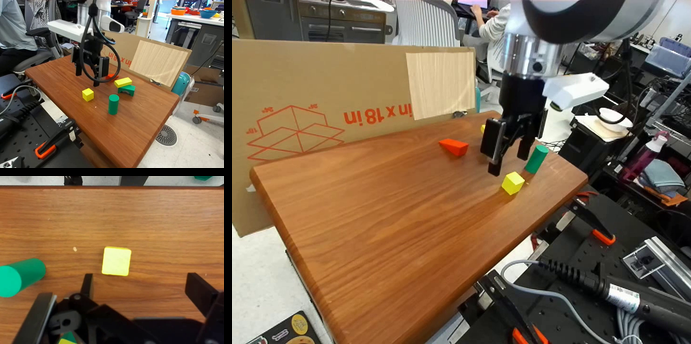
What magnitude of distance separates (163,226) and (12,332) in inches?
10.42

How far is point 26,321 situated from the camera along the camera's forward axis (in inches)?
3.57

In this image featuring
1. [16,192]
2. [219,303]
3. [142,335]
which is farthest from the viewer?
[16,192]

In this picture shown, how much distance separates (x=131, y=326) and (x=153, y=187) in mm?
190

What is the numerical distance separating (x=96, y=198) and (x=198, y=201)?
0.130m

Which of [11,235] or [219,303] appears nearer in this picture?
[219,303]

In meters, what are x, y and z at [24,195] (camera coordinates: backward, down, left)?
(-0.218, -0.082, 0.110)

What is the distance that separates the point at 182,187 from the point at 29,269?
0.697ft

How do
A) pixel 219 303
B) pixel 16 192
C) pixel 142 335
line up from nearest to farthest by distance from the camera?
1. pixel 142 335
2. pixel 219 303
3. pixel 16 192

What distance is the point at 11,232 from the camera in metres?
0.228

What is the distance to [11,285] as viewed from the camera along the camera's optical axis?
17.4cm

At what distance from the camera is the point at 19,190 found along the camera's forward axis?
0.709 feet

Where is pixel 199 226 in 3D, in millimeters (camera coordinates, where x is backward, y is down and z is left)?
(-225, -44, -115)

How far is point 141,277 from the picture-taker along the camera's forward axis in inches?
9.38

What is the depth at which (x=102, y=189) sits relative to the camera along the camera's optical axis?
0.216 m

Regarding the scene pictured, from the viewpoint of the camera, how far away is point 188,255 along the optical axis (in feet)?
0.762

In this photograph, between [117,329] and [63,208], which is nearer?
[117,329]

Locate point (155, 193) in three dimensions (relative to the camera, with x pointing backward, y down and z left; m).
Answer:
(-0.217, -0.083, -0.055)

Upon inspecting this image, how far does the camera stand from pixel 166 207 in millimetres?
221

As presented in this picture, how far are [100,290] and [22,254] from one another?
0.388ft

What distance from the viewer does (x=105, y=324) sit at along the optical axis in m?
0.083

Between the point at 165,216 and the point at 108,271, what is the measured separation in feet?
0.337

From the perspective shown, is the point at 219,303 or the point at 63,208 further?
the point at 63,208
